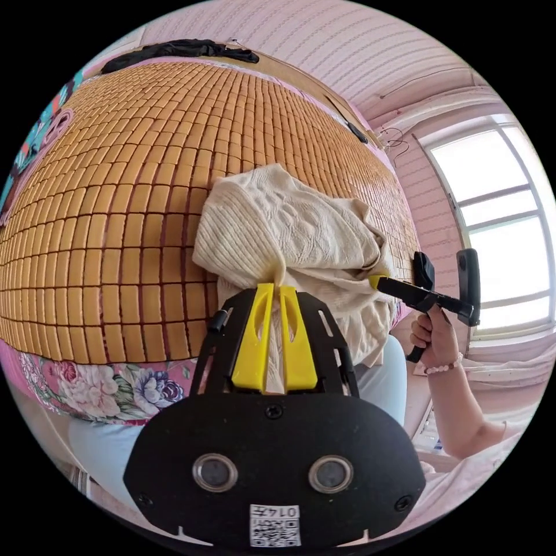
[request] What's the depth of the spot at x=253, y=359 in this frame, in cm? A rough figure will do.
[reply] 7
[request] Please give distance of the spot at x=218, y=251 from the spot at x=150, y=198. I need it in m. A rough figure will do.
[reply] 0.12
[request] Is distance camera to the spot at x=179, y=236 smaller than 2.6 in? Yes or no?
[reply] No.
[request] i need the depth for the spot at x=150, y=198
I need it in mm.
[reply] 141
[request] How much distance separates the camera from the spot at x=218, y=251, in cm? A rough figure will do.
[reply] 15
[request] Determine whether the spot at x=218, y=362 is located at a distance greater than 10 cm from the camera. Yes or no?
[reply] No.
